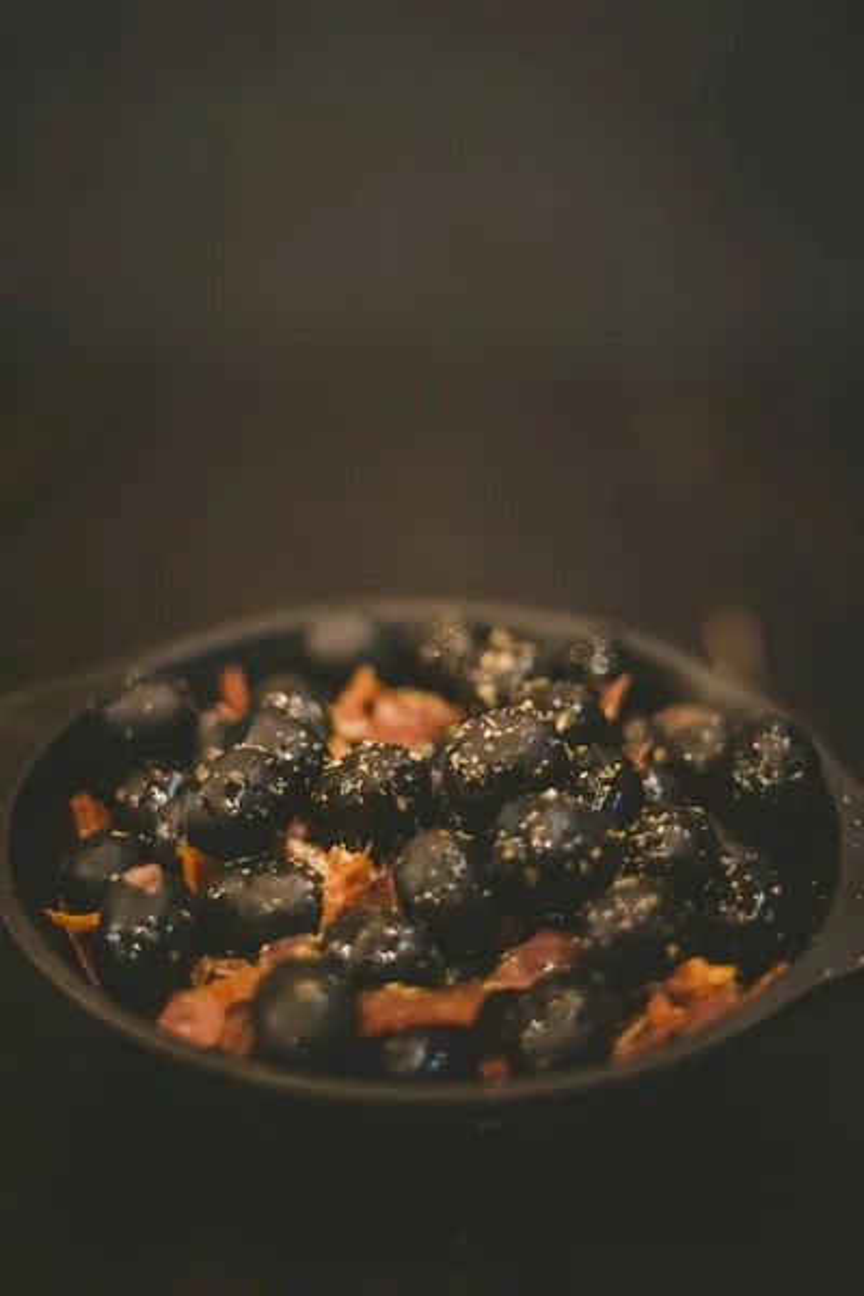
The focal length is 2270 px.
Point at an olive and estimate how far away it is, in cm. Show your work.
Location: (145, 940)
Opposite edges: (141, 1009), (147, 867)
Apparent span = √((147 - 141)² + (1009 - 867)²) = 142 px
Physical span ≈ 2.1 cm
Depth = focal length × physical span / apparent span = 2270 × 2.1 / 142 = 33.6 cm
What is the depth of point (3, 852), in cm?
34.4
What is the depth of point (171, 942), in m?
0.334
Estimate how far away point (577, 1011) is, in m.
0.323
